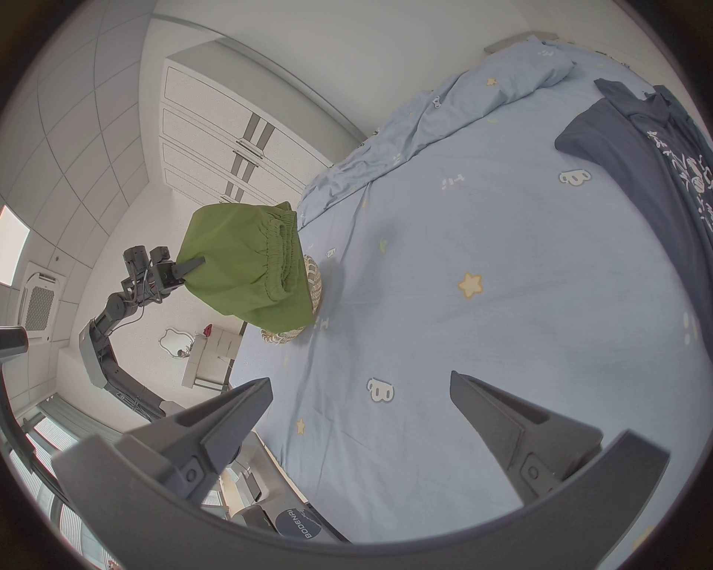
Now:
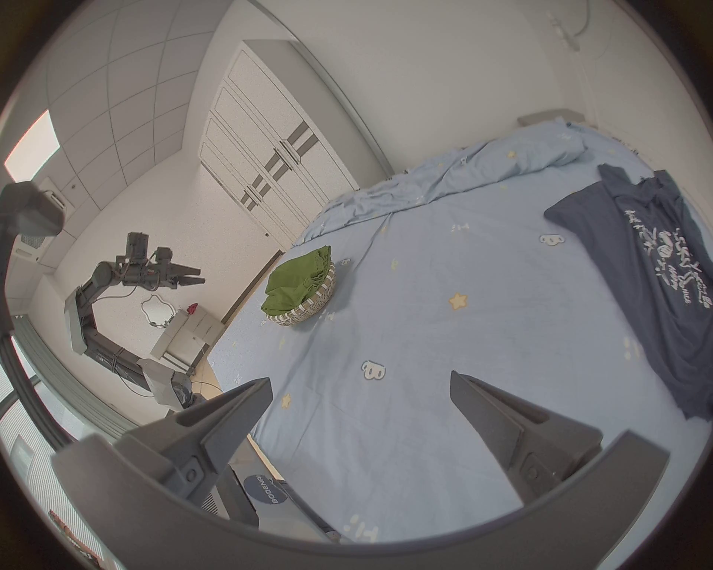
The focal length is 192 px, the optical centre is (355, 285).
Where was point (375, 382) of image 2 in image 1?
[385, 405]
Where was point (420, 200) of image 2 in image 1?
[398, 159]
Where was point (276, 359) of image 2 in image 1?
[284, 378]
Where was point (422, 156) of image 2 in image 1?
[392, 112]
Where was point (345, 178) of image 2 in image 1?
[316, 158]
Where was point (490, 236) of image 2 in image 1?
[494, 185]
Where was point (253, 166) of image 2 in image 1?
[220, 175]
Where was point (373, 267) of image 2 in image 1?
[360, 254]
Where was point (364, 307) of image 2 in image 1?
[358, 307]
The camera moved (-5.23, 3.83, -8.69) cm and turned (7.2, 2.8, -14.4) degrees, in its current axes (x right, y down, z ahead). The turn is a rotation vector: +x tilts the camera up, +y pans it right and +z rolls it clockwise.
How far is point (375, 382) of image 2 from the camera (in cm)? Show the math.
Match in image 1: (385, 405)
Lens distortion: too large to triangulate
Depth: about 31.3 cm
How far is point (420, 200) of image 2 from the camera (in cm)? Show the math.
Match in image 1: (398, 159)
Lens distortion: too large to triangulate
Depth: about 67.0 cm
